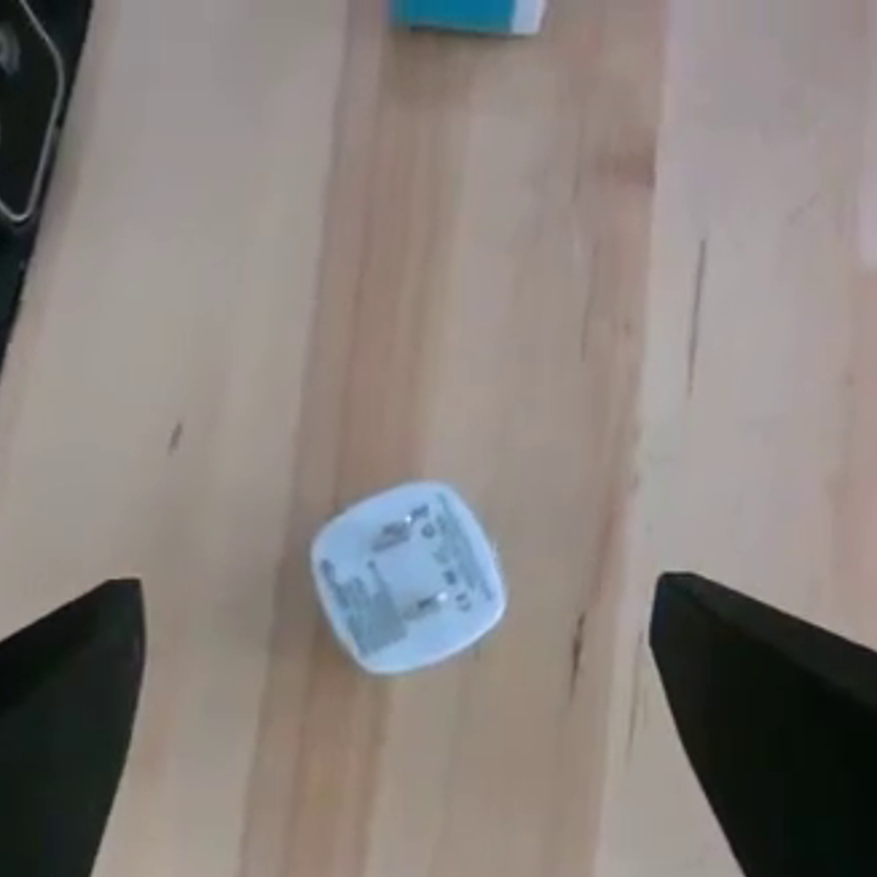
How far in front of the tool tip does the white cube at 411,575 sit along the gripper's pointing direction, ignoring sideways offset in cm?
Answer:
Around 3.7 cm to go.
